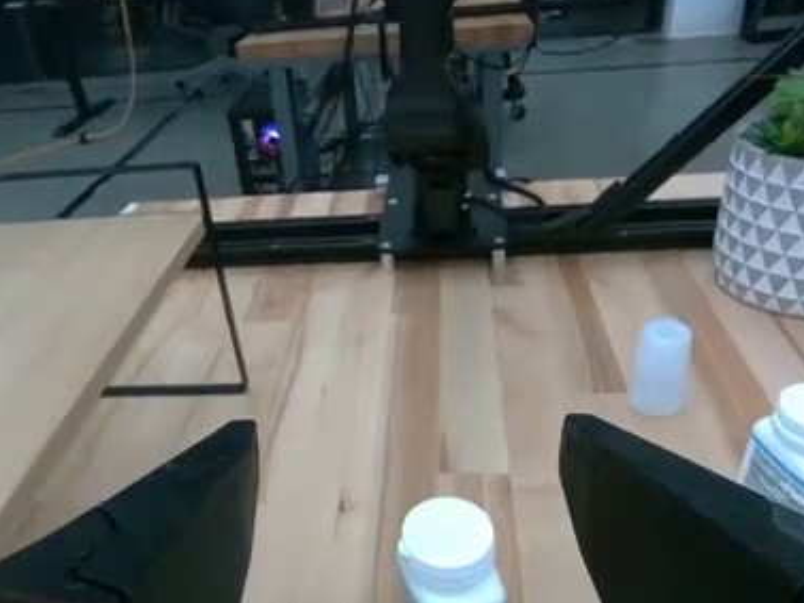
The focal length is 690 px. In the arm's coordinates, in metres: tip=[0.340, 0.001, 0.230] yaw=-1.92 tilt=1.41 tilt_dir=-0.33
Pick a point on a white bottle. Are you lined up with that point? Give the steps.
White bottle: at (457, 599)
Where the gripper would land if lowered vertically: below the image
Gap right in the image ≈ 0.023 m
Gap up in the image ≈ 0.110 m
Image right, in the arm's axes = (cos(yaw), sin(yaw)) = (cos(-1.92), sin(-1.92)) = (-0.342, -0.940)
Image up, in the arm's axes = (-sin(yaw), cos(yaw)) = (0.940, -0.342)
Move = gap right × image right + gap up × image up = 0.023 × (-0.342, -0.940) + 0.110 × (0.940, -0.342) = (0.096, -0.059) m
Goal = tip + move = (0.340, 0.001) + (0.096, -0.059) = (0.436, -0.058) m
Length of the move = √(0.096² + (-0.059)²) = 0.113 m
Lined up (within 0.02 m)? 0.113 ≥ 0.02, so no
